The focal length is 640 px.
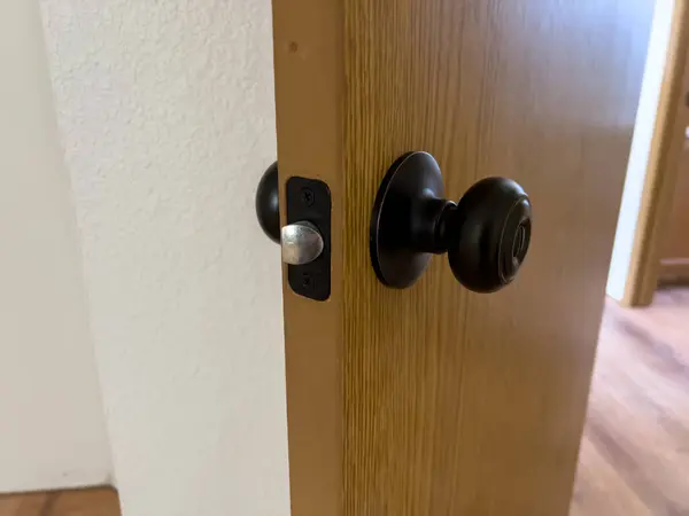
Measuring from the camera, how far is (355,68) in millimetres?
278

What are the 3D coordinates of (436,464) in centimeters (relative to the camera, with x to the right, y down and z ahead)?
(6, 14, 44)

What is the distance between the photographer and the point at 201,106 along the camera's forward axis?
0.63m

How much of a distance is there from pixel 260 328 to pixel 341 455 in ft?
1.32

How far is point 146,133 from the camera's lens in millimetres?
645

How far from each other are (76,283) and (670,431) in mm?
1444

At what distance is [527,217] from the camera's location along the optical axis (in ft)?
1.16

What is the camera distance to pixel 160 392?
2.51ft

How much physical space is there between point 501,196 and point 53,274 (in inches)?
36.9

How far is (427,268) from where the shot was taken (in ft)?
1.23

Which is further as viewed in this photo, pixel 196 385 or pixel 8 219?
pixel 8 219

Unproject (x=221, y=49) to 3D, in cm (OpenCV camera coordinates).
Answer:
(-12, -20, 61)

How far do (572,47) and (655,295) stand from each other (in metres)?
2.19

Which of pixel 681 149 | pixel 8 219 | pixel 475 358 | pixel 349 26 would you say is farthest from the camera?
pixel 681 149

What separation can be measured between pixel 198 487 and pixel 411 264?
60 centimetres

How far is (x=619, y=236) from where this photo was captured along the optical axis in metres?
2.32

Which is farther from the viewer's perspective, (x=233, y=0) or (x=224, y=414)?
(x=224, y=414)

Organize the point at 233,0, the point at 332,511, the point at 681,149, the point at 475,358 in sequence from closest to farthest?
the point at 332,511 < the point at 475,358 < the point at 233,0 < the point at 681,149

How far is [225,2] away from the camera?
1.94 ft

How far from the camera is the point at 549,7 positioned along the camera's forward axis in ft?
1.41

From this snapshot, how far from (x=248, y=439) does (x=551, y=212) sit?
1.51ft

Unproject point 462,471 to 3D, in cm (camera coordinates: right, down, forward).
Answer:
(9, 16, 48)

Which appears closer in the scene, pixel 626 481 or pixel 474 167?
pixel 474 167
